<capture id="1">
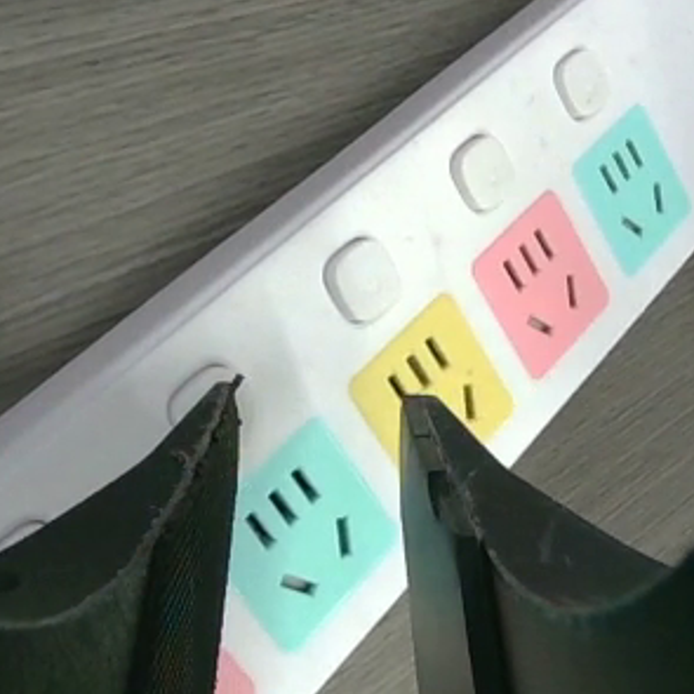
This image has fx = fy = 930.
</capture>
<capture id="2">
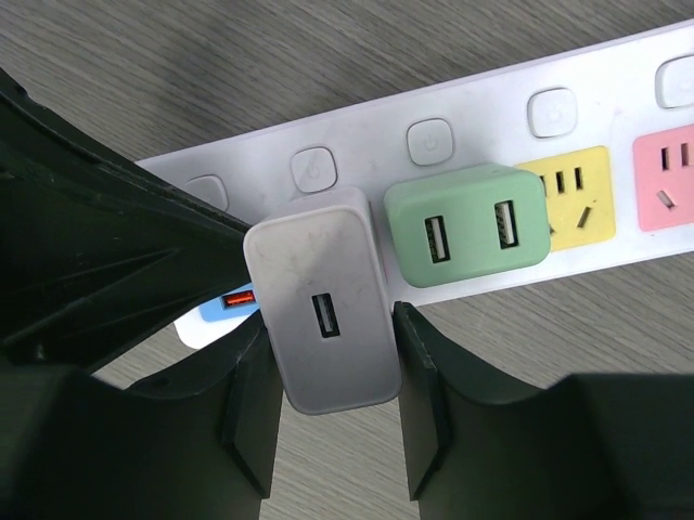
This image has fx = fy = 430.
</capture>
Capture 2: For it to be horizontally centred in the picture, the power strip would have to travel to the left.
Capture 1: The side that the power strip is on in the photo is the right.
